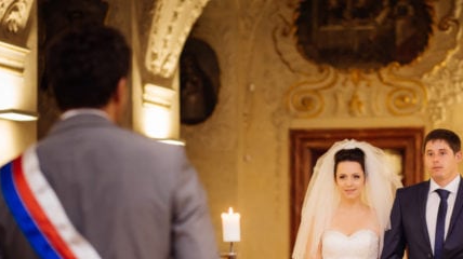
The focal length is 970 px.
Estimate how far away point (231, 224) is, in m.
4.316
